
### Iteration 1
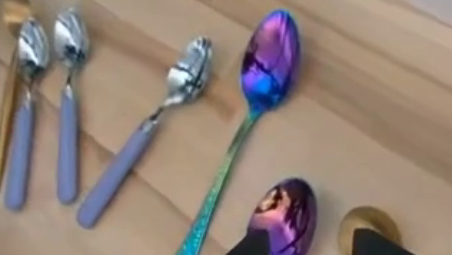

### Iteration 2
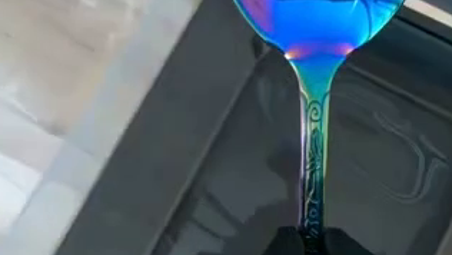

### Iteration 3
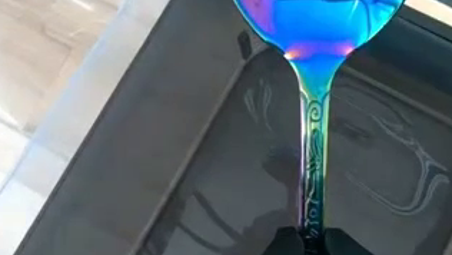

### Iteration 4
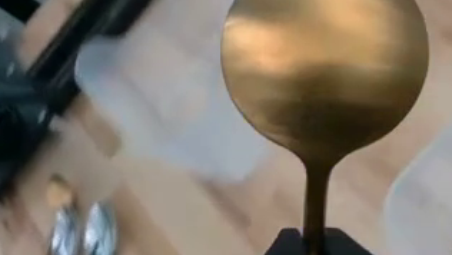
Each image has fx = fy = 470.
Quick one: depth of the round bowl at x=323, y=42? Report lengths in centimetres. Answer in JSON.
{"result_cm": 9.1}

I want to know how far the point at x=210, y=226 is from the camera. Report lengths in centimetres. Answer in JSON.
{"result_cm": 32.5}

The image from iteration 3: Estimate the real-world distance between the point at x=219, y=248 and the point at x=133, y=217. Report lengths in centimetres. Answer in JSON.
{"result_cm": 4.2}

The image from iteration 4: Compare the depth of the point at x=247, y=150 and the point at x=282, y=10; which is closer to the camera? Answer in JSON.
{"result": "point at x=282, y=10"}

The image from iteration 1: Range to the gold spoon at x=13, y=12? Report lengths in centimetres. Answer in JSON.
{"result_cm": 43.8}

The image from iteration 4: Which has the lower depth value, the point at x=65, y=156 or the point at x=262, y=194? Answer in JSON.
{"result": "point at x=262, y=194"}

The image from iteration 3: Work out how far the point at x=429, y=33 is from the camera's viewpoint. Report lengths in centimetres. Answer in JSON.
{"result_cm": 21.5}

